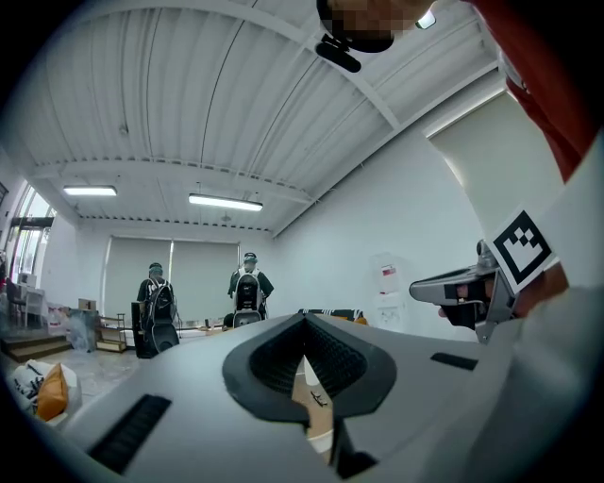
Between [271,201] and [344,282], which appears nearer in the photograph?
[344,282]

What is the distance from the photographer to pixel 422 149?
1.258 meters

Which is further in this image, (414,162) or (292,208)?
(292,208)

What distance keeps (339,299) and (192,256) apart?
135.98 inches

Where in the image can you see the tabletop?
(316,400)

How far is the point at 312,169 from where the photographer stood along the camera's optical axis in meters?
2.188

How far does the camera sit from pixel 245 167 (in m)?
1.908

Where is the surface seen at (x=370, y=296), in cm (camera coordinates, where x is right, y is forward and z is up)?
(92.8, 179.6, -72.7)

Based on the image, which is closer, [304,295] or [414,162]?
[414,162]

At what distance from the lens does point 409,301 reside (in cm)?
137.2

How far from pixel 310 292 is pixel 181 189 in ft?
10.088

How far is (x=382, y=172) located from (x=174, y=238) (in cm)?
438.6

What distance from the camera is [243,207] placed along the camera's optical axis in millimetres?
2232

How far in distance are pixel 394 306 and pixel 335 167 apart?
216.4 centimetres

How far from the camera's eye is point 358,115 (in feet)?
4.391

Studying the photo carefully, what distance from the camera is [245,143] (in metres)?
1.544

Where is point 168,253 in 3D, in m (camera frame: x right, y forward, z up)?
(-3.235, 2.718, -0.231)

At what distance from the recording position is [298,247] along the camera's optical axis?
10.574 feet
